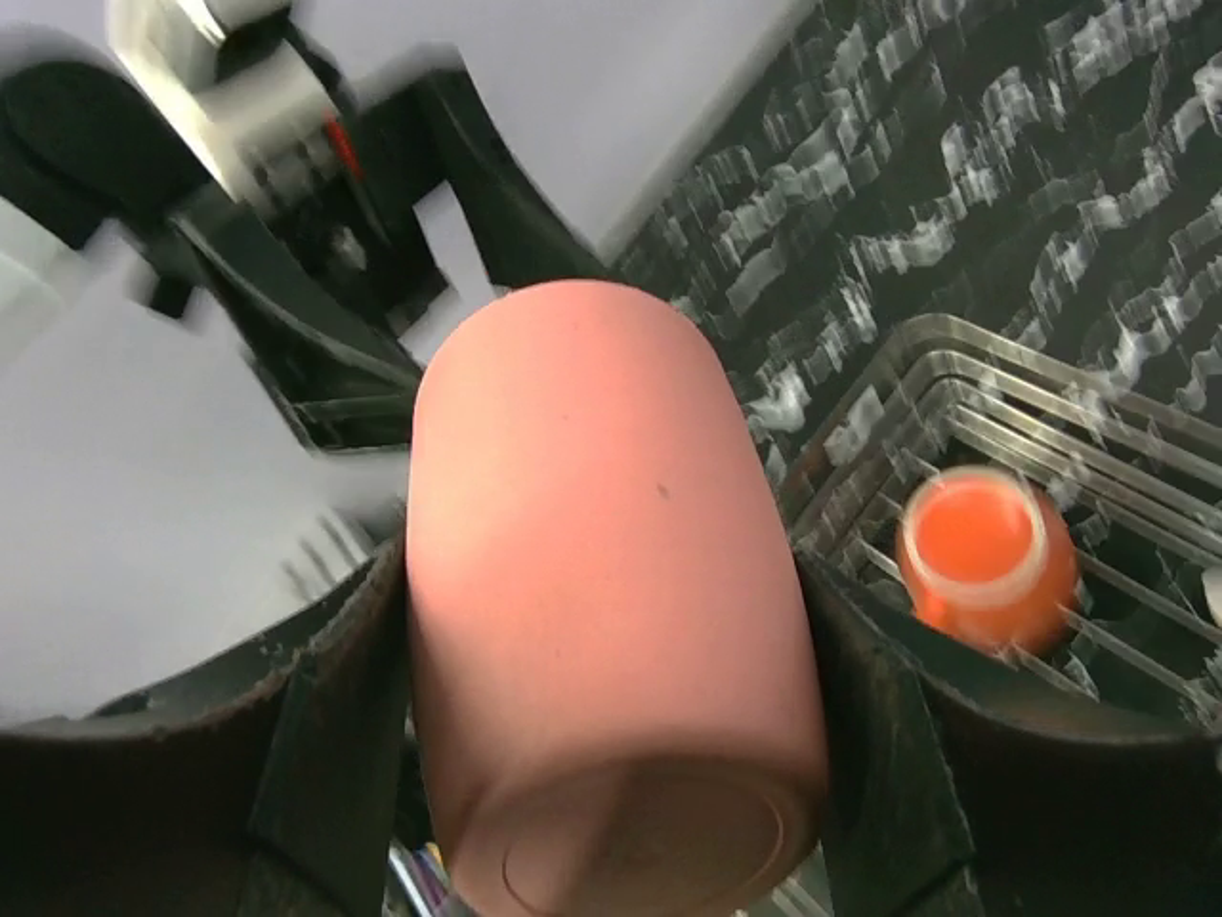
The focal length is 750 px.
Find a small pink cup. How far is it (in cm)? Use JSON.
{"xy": [594, 554], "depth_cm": 10.0}
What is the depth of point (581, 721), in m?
0.087
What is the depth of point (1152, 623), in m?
0.388
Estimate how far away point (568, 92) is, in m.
0.601
